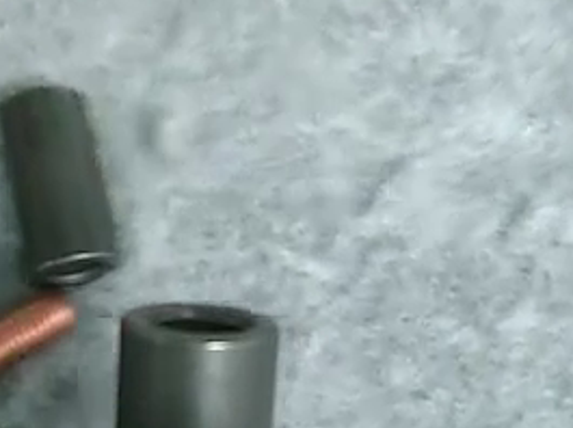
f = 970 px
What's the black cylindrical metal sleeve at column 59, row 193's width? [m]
0.017m

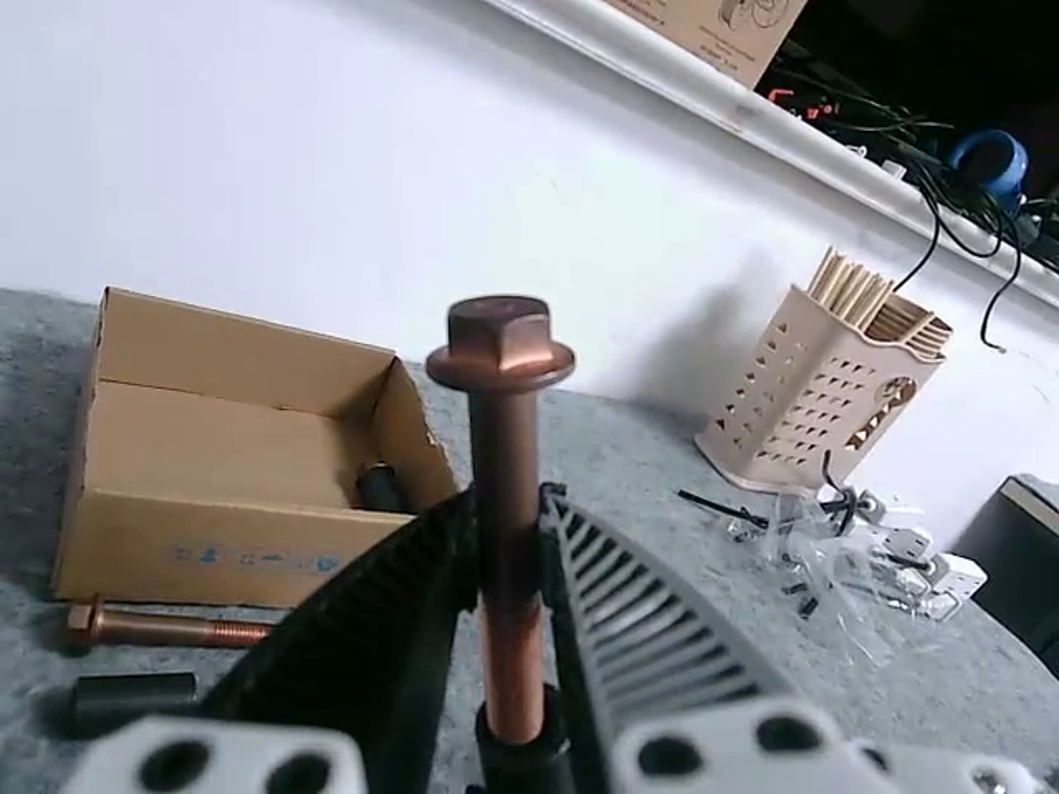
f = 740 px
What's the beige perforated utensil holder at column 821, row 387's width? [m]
0.133m

